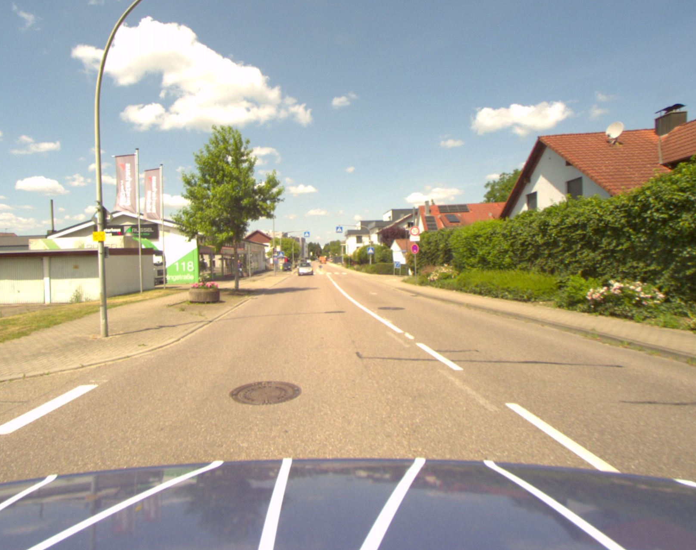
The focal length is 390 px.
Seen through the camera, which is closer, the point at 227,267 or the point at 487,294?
the point at 487,294

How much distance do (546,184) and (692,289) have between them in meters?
15.9

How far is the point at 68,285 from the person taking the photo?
1600 centimetres

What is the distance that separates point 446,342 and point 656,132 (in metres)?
21.7

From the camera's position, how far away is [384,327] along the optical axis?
980cm

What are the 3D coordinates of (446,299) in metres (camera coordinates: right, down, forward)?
(3.59, 0.93, 15.96)

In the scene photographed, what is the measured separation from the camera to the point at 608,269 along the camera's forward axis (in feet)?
37.8

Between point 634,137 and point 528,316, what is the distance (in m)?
16.6

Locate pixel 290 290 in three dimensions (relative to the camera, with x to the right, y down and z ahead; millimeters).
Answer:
(-3702, 899, 23398)

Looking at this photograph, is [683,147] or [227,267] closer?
[683,147]

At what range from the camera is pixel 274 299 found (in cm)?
1728

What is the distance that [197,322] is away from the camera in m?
10.7

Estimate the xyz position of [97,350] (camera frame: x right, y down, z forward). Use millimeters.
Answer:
(-5057, 1515, 7206)

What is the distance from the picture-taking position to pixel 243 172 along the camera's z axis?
56.8ft

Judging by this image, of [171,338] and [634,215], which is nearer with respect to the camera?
[171,338]

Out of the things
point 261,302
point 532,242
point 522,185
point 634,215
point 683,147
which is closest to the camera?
point 634,215

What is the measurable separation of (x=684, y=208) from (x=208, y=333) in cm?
1050

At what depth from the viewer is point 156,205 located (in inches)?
819

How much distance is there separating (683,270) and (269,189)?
15.4 meters

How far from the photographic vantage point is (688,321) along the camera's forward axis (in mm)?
9261

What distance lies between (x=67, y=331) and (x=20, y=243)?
48.5m

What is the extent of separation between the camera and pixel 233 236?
17.2m

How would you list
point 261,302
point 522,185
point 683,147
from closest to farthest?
point 261,302 → point 683,147 → point 522,185
